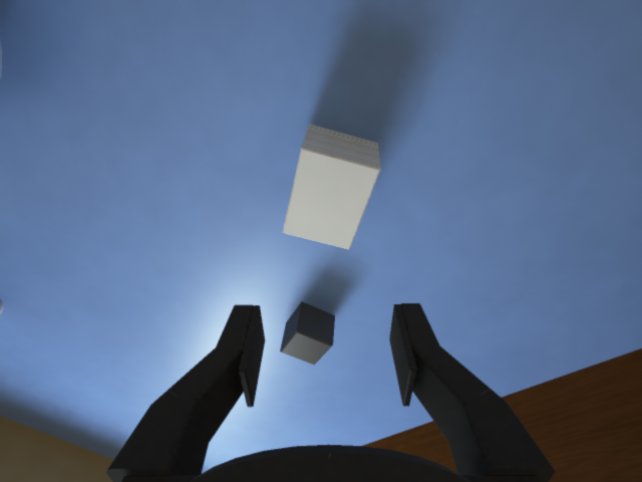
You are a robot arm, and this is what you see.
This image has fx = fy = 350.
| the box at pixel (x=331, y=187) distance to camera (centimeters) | 20.2 |
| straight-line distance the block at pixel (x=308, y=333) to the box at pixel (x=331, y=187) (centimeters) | 14.6 |
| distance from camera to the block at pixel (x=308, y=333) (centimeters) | 29.7 |
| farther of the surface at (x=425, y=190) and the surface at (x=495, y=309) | surface at (x=495, y=309) |
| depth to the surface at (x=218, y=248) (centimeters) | 29.2 |
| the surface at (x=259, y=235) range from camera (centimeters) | 28.0 |
